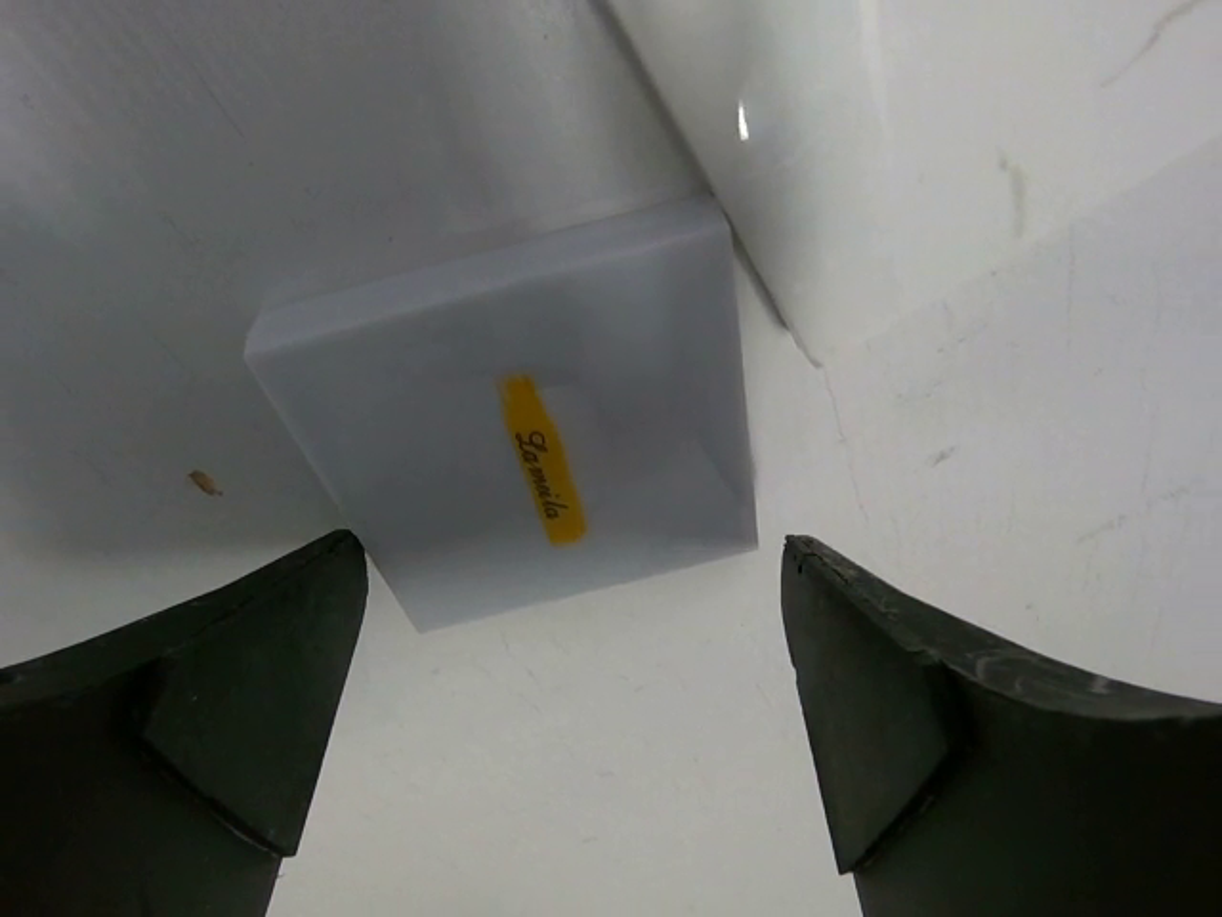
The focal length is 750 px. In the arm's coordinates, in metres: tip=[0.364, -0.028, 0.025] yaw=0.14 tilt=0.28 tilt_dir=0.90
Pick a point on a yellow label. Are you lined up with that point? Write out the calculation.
Yellow label: at (531, 430)
Spot straight below the gripper: (569, 550)
Error right in the picture ≈ -0.006 m
Error up in the picture ≈ 0.032 m
Picture right, in the arm's axes = (cos(yaw), sin(yaw)) = (cos(0.14), sin(0.14)) = (0.990, 0.140)
Picture up, in the arm's axes = (-sin(yaw), cos(yaw)) = (-0.140, 0.990)
Move = error right * picture right + error up * picture up = -0.006 * (0.990, 0.140) + 0.032 * (-0.140, 0.990) = (-0.010, 0.031) m
Goal = tip + move = (0.364, -0.028) + (-0.010, 0.031) = (0.354, 0.003) m
Distance to move = sqrt((-0.010)^2 + 0.031^2) = 0.033 m
Lined up (within 0.02 m)? 0.033 >= 0.02, so no
